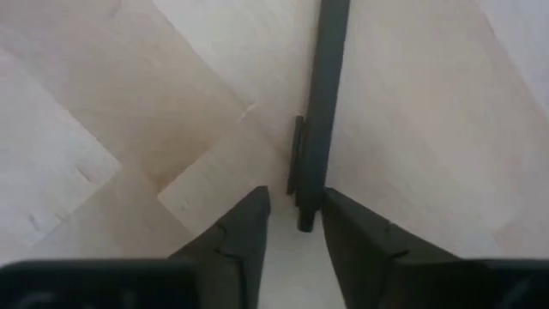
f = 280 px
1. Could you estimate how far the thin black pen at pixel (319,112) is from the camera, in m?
It's roughly 0.098 meters from the lens.
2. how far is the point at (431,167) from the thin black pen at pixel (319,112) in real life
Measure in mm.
50 millimeters or so.
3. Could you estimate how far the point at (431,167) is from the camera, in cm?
It's 10.8 centimeters away.
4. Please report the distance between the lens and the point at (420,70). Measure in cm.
Depth: 10.1 centimeters.
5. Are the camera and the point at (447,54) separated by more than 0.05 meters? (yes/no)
yes
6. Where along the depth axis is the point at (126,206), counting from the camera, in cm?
About 9.8 centimeters.
